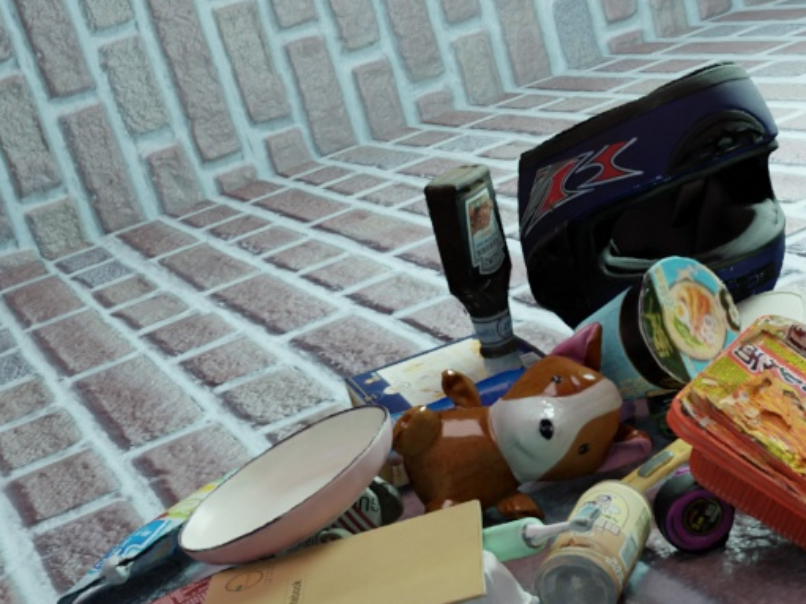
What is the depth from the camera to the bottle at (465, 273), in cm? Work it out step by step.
Edge pixels: (453, 168), (497, 357)
Physical size across the view: about 18.1 cm
Size in the image = sqrt((497 - 453)^2 + (357 - 168)^2) = 194 px
Focal length: about 1450 px
Distance from the camera = focal length * physical size / size in the image = 1450 * 18.1 / 194 = 135.3 cm
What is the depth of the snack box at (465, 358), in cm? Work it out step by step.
Edge pixels: (345, 381), (544, 352)
Physical size across the view: about 19.9 cm
Size in the image = sqrt((544 - 345)^2 + (381 - 352)^2) = 201 px
Distance from the camera = focal length * physical size / size in the image = 1450 * 19.9 / 201 = 143.6 cm
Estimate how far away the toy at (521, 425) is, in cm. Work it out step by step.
Edge pixels: (407, 478), (621, 391)
Physical size across the view: about 18.7 cm
Size in the image = sqrt((621 - 407)^2 + (478 - 391)^2) = 231 px
Distance from the camera = focal length * physical size / size in the image = 1450 * 18.7 / 231 = 117.4 cm
